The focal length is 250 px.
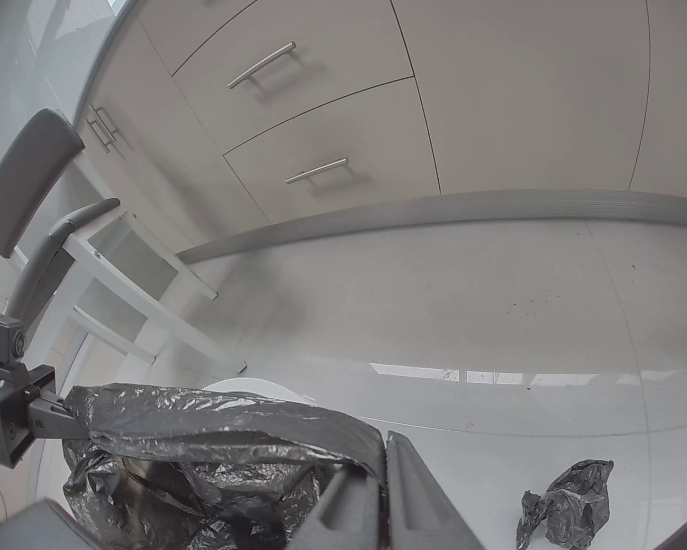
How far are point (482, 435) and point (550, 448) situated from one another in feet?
0.312

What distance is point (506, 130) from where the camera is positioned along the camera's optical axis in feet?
1.041

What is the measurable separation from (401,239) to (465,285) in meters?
0.215

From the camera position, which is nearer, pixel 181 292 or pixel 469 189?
pixel 469 189

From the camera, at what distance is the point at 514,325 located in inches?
12.89

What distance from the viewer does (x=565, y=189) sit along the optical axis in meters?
0.333

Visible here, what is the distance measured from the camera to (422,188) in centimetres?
46.0

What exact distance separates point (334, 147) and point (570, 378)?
1.829ft

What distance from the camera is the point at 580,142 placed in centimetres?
26.6

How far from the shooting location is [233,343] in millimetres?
595

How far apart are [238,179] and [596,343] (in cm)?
80.4

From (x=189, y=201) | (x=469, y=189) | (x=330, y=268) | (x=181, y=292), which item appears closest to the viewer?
(x=469, y=189)

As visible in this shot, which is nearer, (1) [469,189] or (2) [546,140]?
(2) [546,140]

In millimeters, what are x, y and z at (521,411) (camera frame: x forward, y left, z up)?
(243, -237, -179)

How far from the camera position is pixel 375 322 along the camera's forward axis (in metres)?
0.451

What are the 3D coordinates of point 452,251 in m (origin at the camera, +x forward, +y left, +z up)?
(0.493, -0.230, 0.055)

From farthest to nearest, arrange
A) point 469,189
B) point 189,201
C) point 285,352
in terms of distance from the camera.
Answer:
point 189,201
point 285,352
point 469,189

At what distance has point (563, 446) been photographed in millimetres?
186

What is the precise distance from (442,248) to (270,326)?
435mm

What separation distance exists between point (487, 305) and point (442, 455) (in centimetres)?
25.5

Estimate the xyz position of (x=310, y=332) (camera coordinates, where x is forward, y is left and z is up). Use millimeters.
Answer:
(505, 70, -119)

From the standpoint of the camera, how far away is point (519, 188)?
37.7 centimetres

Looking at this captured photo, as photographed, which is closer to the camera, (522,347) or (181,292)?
(522,347)
